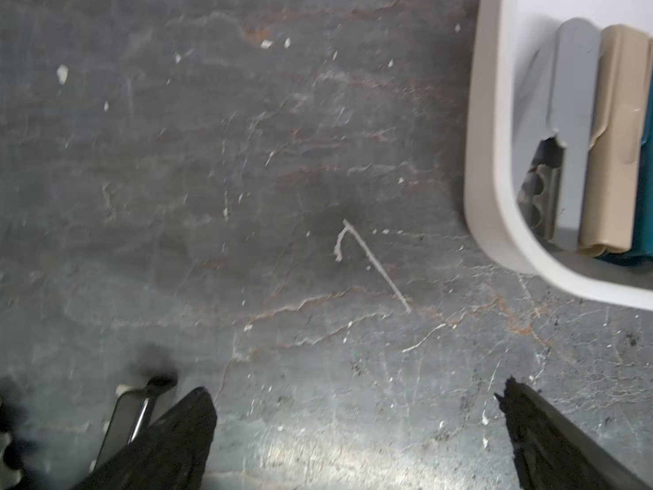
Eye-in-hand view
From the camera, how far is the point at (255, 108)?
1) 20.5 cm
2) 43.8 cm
1
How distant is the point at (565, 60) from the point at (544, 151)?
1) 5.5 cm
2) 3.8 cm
1
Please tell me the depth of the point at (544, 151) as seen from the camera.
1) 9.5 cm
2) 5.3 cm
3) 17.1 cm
3
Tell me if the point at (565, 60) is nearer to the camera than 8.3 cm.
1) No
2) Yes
1
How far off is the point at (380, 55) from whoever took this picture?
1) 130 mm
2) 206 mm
2
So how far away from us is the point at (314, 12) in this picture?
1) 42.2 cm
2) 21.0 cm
2
